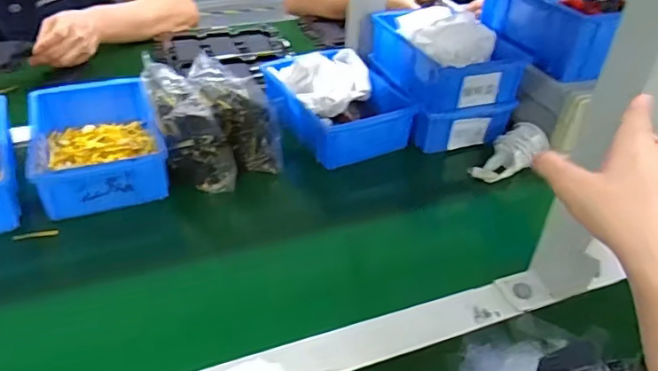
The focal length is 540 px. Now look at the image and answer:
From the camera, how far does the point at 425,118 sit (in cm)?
70.7

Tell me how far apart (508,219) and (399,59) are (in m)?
0.258

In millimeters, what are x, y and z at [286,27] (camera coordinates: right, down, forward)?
(-83, -310, 1067)

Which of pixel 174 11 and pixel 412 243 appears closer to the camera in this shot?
pixel 412 243

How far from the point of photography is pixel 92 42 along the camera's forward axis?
87.2 cm

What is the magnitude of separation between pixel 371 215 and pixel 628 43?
0.513 metres

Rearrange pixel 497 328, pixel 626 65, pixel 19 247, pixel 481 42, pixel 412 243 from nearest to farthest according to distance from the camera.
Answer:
pixel 626 65, pixel 497 328, pixel 19 247, pixel 481 42, pixel 412 243

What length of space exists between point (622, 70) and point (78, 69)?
2.636ft

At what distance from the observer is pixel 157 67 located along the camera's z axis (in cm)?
64.1

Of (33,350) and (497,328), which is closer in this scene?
(497,328)

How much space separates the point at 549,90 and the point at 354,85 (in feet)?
0.833

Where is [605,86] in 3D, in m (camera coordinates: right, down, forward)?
(0.213, -0.076, 0.418)

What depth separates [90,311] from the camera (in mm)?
797

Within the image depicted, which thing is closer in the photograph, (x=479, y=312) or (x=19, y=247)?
(x=479, y=312)

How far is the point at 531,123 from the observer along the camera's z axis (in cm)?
71.0

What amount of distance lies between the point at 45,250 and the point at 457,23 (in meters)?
0.587

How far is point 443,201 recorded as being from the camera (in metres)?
0.779

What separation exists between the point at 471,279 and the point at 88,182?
0.522 meters

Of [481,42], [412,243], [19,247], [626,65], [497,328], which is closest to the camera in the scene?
[626,65]

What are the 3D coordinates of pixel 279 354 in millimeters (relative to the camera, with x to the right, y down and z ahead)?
(-41, 140, 450)

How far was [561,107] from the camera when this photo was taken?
68.1cm

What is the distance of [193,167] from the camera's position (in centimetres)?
63.9

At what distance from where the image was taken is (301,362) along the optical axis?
448 mm
